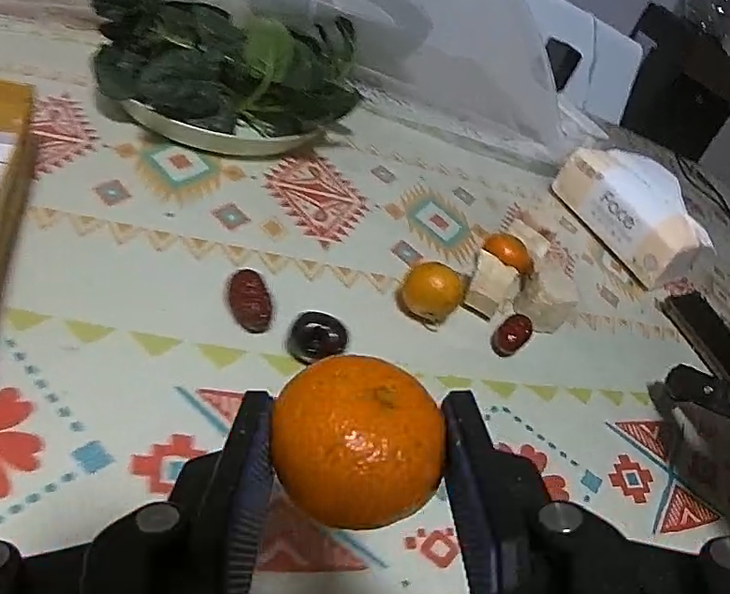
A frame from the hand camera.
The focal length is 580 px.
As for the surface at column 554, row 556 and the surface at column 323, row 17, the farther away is the surface at column 323, row 17.
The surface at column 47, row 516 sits 6.9 in from the camera.
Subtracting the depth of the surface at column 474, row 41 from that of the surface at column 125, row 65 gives -6.4 in.
